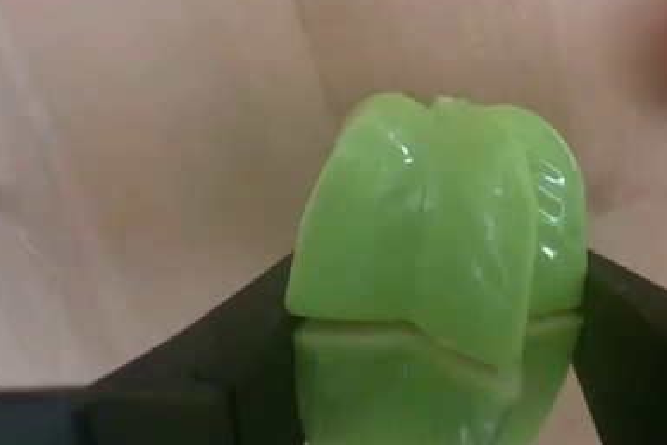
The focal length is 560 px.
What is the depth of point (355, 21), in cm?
10.5
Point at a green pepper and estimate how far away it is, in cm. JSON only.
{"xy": [442, 247], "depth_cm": 7.8}
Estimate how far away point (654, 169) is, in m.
0.124
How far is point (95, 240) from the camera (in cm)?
11.0
